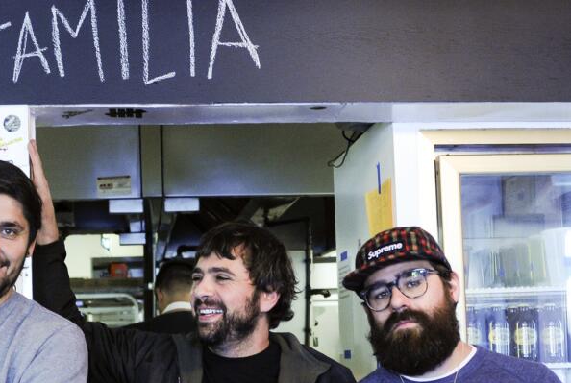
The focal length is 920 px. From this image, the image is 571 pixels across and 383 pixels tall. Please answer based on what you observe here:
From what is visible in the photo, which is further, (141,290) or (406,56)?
(141,290)

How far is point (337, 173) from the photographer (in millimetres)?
4020

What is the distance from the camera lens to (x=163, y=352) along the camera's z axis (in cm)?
249

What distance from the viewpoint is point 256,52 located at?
2794 mm

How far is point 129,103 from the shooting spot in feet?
8.94

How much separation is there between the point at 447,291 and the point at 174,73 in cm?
106

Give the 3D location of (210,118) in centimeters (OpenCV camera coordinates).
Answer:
(-24, -23, 297)

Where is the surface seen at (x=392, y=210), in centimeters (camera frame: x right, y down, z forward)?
(36, 7, 315)

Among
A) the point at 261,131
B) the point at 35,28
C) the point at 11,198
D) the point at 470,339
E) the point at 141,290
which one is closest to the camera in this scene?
the point at 11,198

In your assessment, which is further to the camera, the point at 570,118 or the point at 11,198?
the point at 570,118

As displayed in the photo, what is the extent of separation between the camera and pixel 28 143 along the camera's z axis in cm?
267

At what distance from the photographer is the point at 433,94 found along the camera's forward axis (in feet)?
9.44

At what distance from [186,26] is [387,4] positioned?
62 centimetres

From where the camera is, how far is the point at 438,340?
214cm

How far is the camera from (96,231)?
5.94 metres

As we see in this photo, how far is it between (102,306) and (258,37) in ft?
15.7

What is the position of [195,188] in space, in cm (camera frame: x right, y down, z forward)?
(-49, -1, 499)

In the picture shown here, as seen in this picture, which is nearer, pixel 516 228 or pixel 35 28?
pixel 35 28

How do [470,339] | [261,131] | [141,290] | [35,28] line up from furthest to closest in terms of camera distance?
[141,290] > [261,131] > [470,339] > [35,28]

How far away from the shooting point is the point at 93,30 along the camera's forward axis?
8.99 ft

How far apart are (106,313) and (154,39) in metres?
4.76

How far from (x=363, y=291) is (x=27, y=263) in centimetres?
97

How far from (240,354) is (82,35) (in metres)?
1.06
